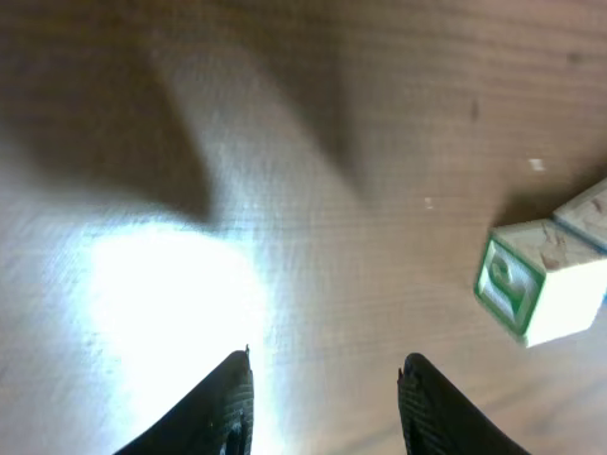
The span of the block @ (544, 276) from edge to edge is 4.5 cm.
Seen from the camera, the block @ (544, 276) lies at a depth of 13.0 cm.
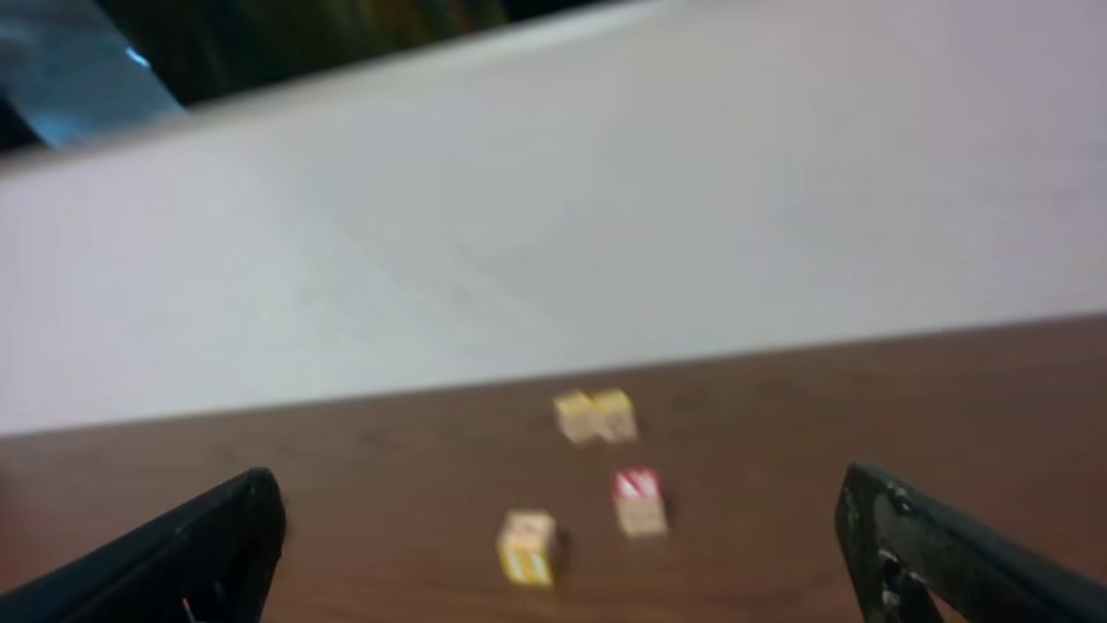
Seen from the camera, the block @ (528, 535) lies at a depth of 36.9 cm.
